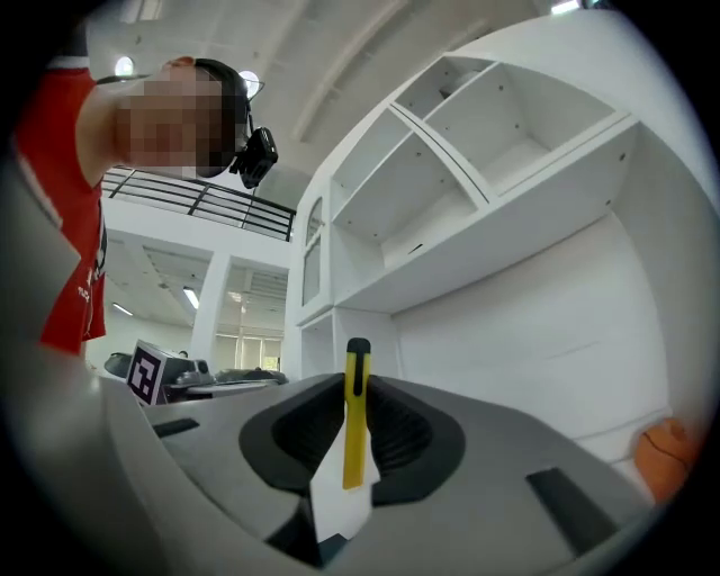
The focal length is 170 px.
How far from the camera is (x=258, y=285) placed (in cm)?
270.1

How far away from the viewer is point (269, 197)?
11.365 ft

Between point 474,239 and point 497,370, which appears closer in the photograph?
point 474,239

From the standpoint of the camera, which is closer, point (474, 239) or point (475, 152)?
point (474, 239)

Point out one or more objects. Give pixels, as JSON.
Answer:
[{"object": "knife", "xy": [354, 412]}]

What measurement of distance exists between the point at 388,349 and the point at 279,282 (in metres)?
2.672

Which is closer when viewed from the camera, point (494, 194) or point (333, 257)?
point (494, 194)

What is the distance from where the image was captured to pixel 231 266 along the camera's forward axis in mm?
1881

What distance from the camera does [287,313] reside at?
69.39 inches

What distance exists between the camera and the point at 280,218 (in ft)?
8.437

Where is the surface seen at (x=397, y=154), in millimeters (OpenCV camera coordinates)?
(94, -348, 378)

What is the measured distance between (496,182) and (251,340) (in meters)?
7.084

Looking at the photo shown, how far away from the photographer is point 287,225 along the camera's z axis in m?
2.541

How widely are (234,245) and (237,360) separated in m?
5.170

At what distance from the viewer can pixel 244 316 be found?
402.7 centimetres

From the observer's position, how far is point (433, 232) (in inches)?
20.58

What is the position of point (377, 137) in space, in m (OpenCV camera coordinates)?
(0.062, -0.603, 0.558)

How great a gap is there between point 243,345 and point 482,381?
6.888 meters
